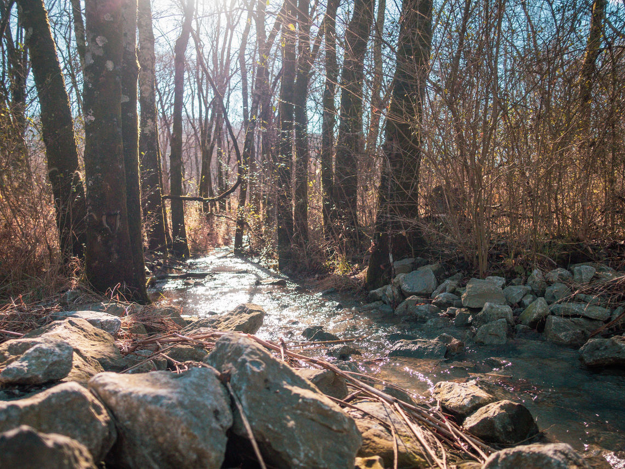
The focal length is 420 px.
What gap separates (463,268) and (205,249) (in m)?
9.41

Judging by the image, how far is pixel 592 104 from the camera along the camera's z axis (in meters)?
5.38

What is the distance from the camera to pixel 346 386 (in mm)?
2355

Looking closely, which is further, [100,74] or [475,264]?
[475,264]

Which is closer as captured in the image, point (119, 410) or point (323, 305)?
point (119, 410)

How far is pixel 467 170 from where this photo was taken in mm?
5261

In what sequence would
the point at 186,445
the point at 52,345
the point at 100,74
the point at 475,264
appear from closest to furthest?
the point at 186,445 < the point at 52,345 < the point at 100,74 < the point at 475,264

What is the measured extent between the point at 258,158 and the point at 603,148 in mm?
12065

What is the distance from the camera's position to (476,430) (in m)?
2.32

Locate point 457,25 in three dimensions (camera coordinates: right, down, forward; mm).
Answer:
(1750, -2539, 5104)

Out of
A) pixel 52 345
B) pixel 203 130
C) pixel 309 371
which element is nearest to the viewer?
pixel 52 345

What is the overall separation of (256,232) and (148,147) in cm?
345

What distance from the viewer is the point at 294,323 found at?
5207 millimetres

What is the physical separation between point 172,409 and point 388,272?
532 centimetres

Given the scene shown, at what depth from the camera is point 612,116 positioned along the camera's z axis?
17.2 ft

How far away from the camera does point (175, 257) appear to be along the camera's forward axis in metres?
11.0

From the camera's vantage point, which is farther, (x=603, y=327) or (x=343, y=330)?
(x=343, y=330)

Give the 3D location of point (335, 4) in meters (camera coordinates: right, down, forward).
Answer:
(0.42, -4.19, 7.62)

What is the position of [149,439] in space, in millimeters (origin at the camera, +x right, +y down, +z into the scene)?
(-522, 653, 1322)

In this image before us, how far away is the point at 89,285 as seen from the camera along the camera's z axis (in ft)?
15.6

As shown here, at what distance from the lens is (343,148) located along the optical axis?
7585 millimetres

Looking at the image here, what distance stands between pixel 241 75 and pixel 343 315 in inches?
591

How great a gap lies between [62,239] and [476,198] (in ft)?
17.1
